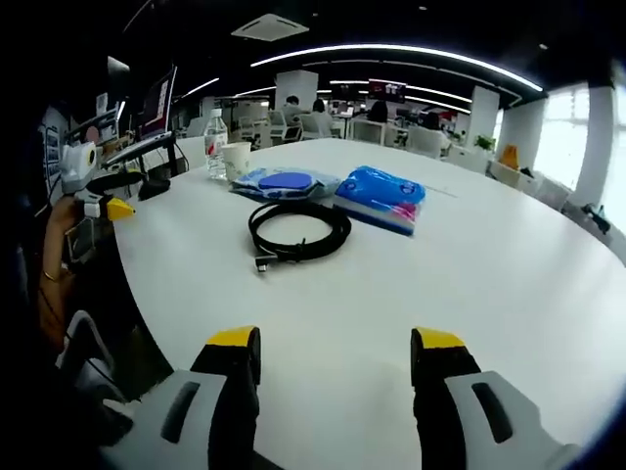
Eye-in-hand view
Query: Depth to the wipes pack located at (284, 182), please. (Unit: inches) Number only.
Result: 14.5
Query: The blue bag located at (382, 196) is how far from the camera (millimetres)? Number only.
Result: 287
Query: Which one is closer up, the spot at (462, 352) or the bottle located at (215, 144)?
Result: spot at (462, 352)
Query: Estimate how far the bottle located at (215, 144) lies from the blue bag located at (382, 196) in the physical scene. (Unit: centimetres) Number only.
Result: 40.8
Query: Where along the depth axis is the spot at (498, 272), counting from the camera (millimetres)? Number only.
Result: 213
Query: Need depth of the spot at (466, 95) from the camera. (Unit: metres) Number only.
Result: 3.434
